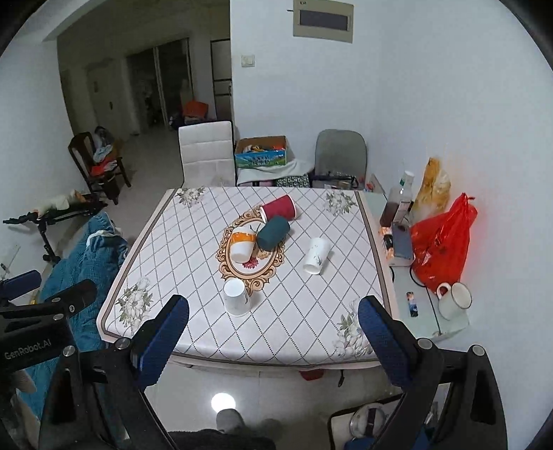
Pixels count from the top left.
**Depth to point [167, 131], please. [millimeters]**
approx. 3831 millimeters

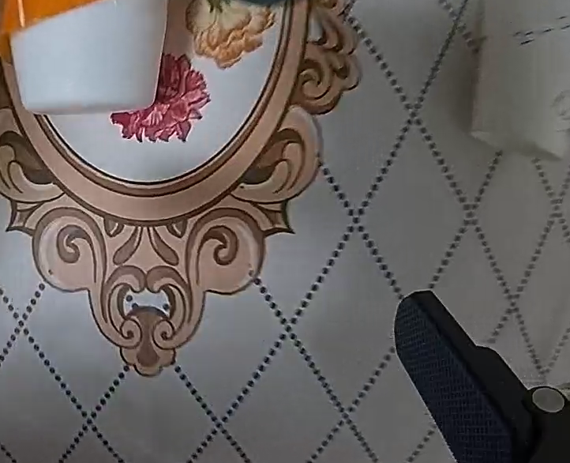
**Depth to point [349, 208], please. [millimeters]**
approx. 238 millimeters

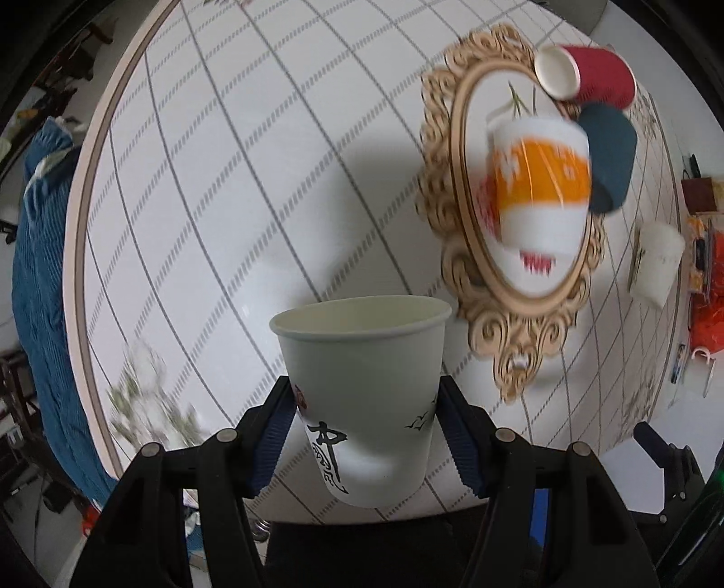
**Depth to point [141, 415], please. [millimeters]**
approx. 200 millimeters

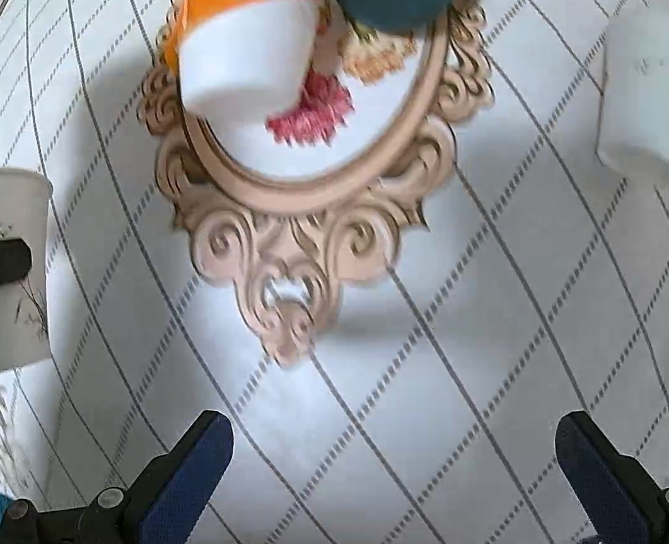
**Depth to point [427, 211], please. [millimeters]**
approx. 188 millimeters

